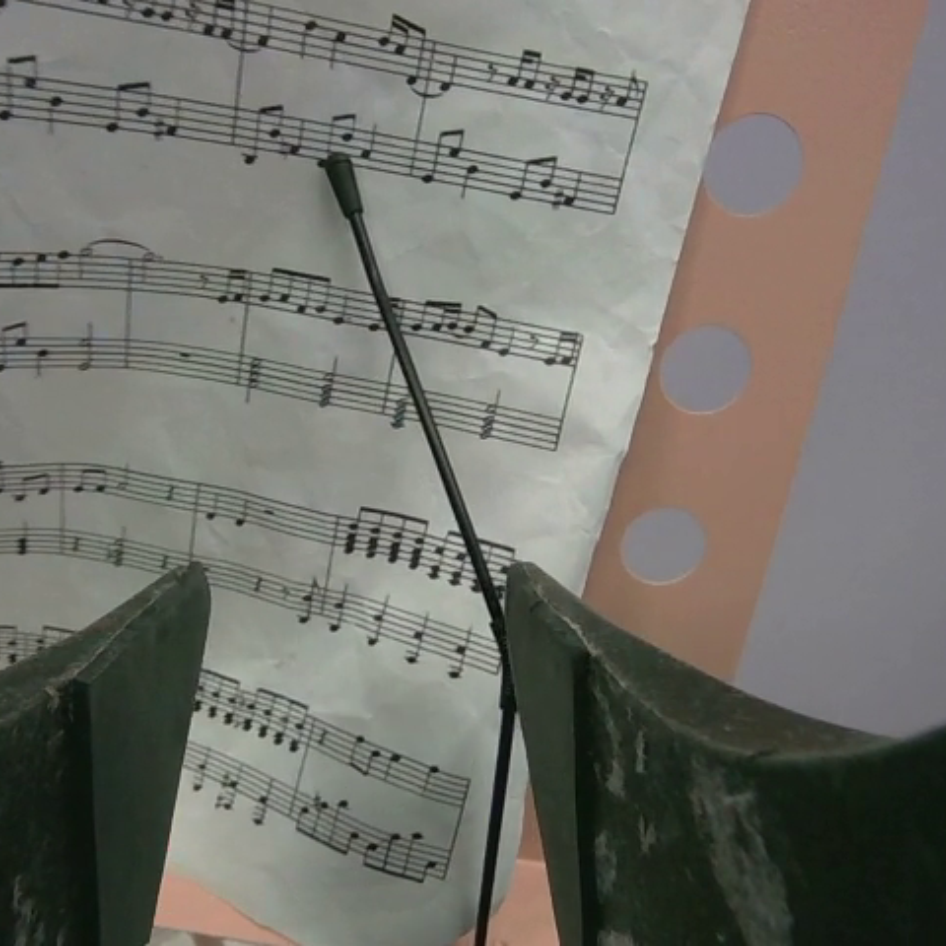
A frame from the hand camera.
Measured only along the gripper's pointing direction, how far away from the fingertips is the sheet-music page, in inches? 2.2 in.
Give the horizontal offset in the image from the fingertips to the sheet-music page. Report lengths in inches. 2.6 in to the left.
